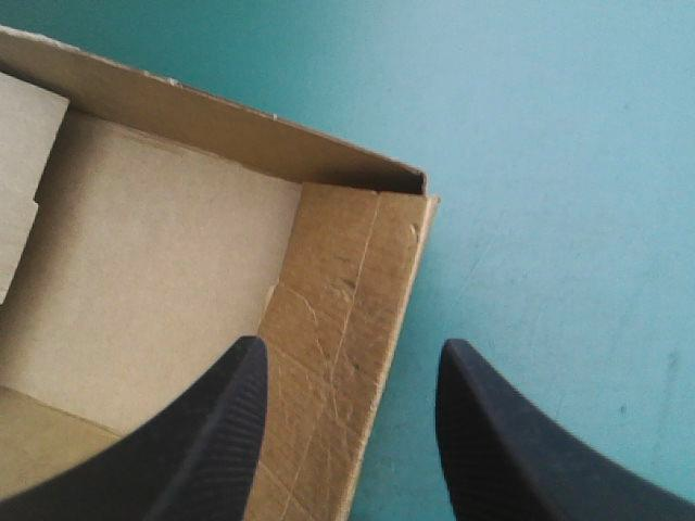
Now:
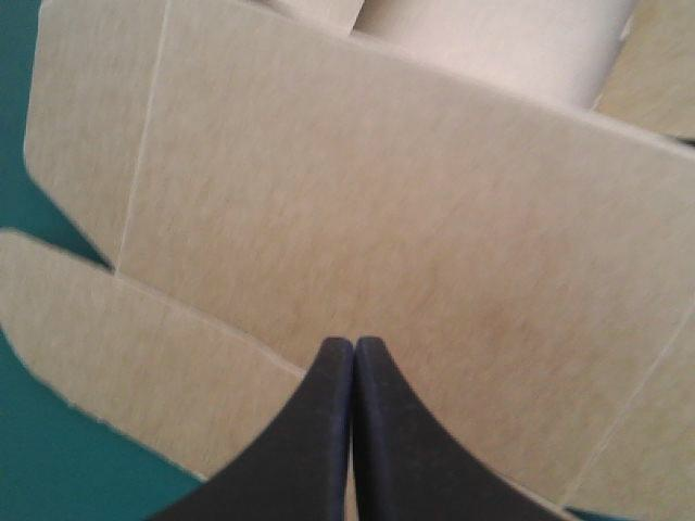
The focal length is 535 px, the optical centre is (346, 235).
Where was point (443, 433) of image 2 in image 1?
on the gripper
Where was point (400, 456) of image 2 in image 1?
on the gripper
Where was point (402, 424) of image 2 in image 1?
on the gripper
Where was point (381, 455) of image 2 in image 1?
on the gripper
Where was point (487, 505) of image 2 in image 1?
on the gripper
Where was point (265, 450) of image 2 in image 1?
on the gripper
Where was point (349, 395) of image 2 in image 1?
on the gripper
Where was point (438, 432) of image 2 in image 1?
on the gripper
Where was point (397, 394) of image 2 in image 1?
on the gripper
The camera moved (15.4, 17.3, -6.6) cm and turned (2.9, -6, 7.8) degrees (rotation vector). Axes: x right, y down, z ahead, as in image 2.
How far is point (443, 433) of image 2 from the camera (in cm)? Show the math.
Same point in image 1: it moves with the camera, so can't triangulate
Depth ≈ 8.0 cm
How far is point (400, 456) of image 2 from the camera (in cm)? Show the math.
Same point in image 1: it moves with the camera, so can't triangulate
Depth ≈ 7.4 cm
